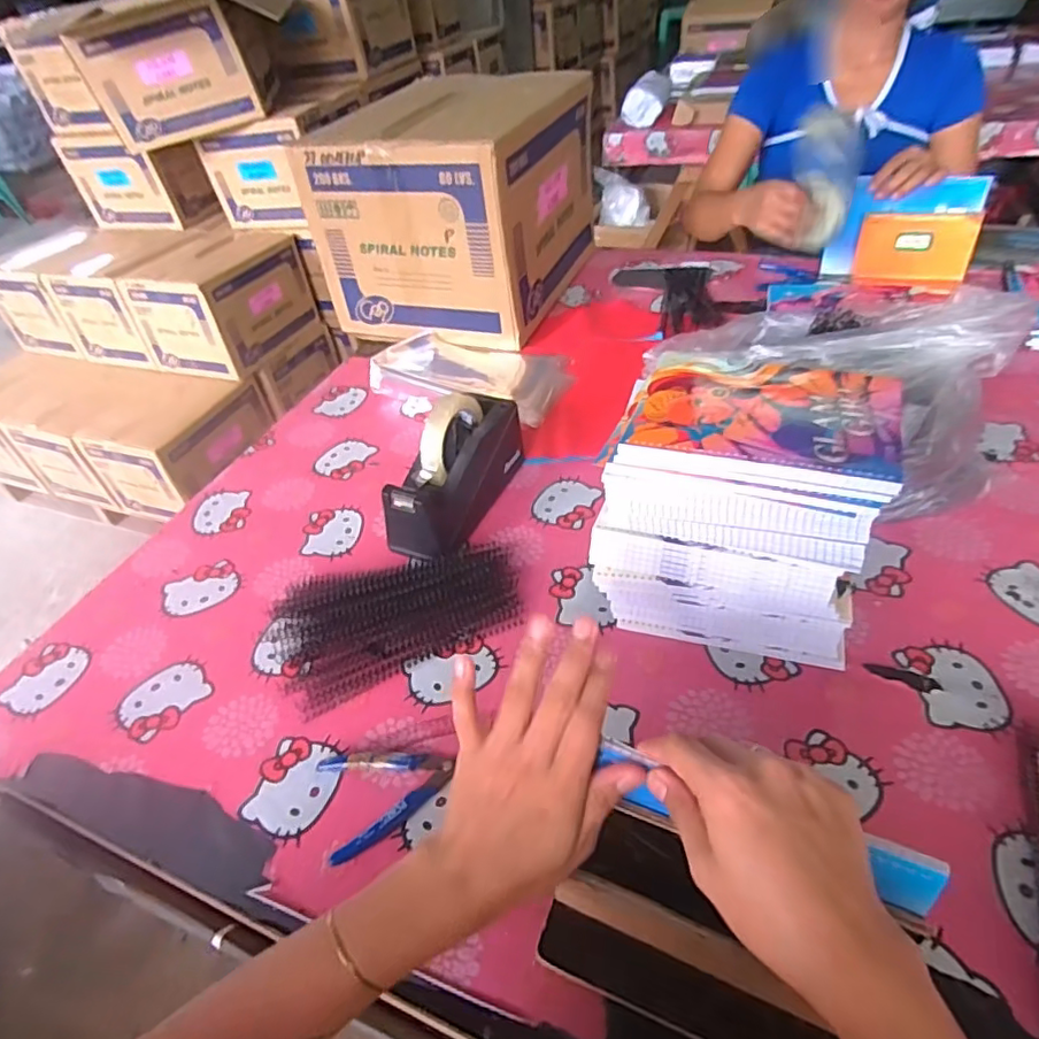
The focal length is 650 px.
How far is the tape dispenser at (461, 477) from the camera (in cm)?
72.2
